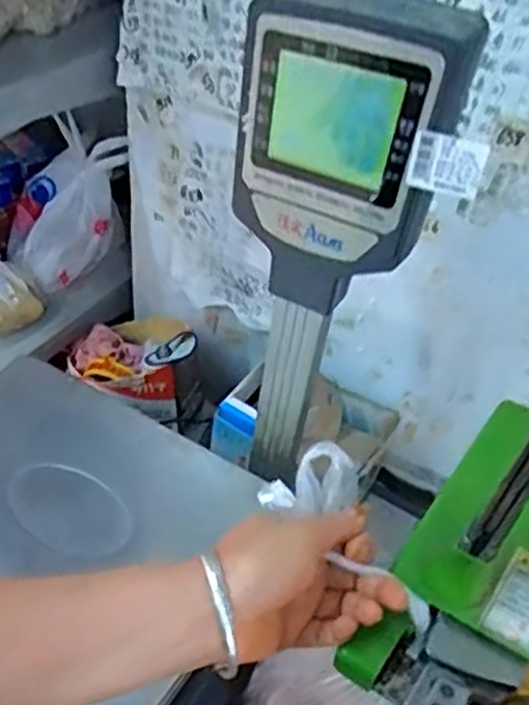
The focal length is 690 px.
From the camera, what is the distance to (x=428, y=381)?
788 millimetres

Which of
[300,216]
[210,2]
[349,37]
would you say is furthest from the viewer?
[210,2]

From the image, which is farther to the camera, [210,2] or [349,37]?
[210,2]

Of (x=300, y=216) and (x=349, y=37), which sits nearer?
(x=349, y=37)

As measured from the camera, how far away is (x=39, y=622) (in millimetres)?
322

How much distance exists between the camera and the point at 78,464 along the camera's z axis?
0.632m

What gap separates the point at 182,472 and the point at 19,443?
159 mm

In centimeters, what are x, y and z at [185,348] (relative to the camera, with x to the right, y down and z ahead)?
(-9.6, 0.1, 80.9)

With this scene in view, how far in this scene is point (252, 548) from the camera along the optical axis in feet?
1.211

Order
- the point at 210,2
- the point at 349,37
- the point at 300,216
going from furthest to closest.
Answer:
the point at 210,2 > the point at 300,216 > the point at 349,37

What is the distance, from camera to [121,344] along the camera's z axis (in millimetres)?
898

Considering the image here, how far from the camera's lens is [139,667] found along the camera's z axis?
0.339m

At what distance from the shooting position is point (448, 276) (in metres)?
0.717

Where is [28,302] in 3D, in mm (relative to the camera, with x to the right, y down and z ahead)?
(-301, -61, 860)

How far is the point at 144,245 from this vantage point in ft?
2.962

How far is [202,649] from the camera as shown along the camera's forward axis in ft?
1.148

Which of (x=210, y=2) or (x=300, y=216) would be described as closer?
(x=300, y=216)

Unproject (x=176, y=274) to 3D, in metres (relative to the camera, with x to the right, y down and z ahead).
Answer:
(-0.113, -0.089, 0.872)

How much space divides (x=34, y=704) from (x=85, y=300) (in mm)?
674

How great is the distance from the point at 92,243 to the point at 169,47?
28.2 centimetres

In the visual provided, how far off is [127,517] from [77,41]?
573mm

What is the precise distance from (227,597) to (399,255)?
0.243 m

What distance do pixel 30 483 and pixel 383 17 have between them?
0.441 meters
